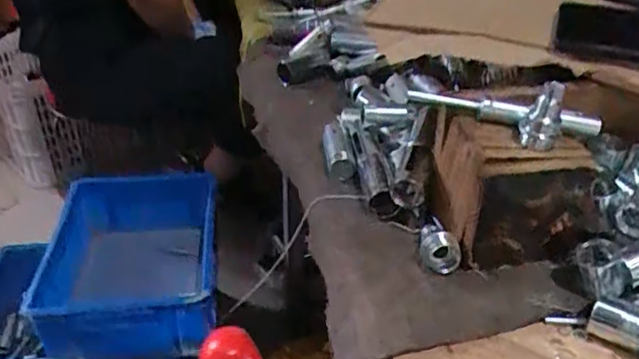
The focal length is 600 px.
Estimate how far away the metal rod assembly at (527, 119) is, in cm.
44.4
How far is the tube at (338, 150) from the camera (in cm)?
58.0
